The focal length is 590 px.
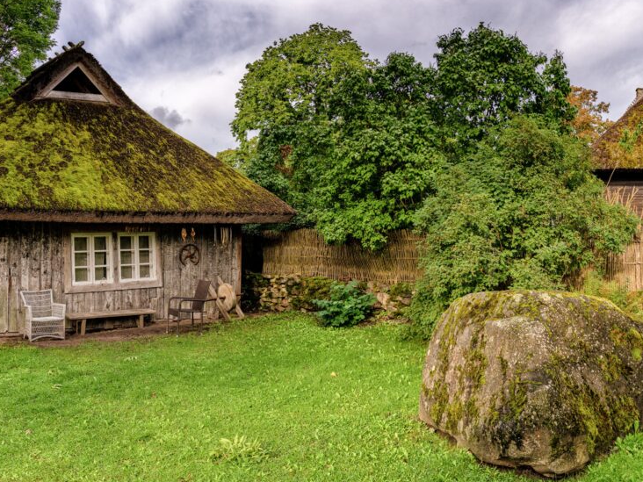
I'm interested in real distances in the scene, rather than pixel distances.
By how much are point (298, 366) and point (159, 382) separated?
2128mm

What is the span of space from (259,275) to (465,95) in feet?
24.5

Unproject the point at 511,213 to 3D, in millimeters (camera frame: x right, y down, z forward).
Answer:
(3191, -457, 9723)

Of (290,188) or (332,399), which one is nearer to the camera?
(332,399)

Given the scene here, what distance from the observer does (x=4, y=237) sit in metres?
12.3

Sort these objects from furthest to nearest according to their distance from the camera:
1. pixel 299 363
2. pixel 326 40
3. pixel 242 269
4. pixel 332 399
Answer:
1. pixel 326 40
2. pixel 242 269
3. pixel 299 363
4. pixel 332 399

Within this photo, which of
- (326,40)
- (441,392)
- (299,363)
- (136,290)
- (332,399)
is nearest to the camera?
(441,392)

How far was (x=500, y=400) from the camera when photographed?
4.94m

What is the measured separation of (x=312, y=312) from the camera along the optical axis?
1499 centimetres

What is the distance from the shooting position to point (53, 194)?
12.1 metres

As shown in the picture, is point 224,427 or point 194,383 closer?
point 224,427

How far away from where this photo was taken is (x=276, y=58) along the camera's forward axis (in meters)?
26.8

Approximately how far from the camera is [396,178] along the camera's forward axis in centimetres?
1290

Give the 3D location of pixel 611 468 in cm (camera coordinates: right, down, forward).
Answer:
(237, 186, 470)

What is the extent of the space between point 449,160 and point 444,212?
206 inches

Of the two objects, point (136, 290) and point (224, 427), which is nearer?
point (224, 427)

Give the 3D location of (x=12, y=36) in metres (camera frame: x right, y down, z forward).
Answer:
(-12.27, -8.15, 23.93)

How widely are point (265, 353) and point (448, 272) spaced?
3512mm

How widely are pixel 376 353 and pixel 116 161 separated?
25.9 feet

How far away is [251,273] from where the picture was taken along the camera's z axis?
16.8 meters

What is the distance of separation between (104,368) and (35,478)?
4279 millimetres

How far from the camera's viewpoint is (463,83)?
15.3 meters

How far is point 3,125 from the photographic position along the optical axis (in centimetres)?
1359
